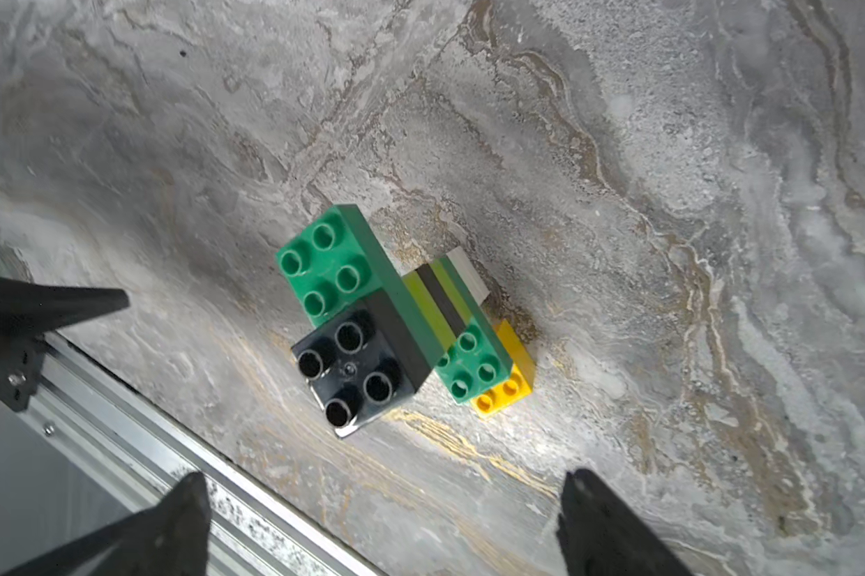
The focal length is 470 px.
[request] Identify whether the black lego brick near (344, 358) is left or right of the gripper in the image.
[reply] Left, that's it.
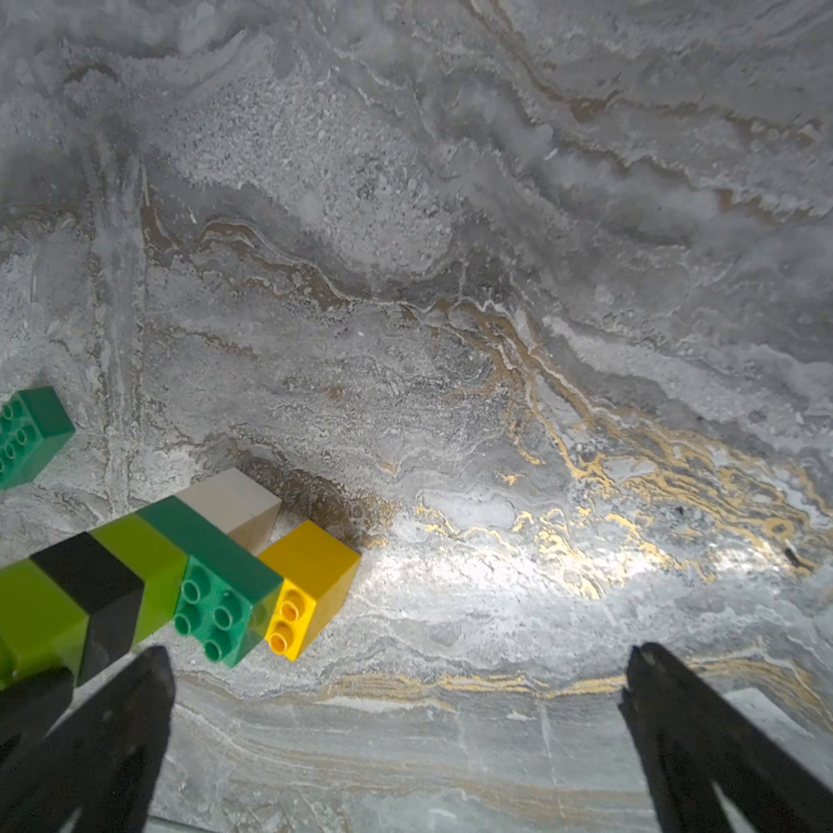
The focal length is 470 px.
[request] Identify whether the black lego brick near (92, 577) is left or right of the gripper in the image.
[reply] Left, that's it.
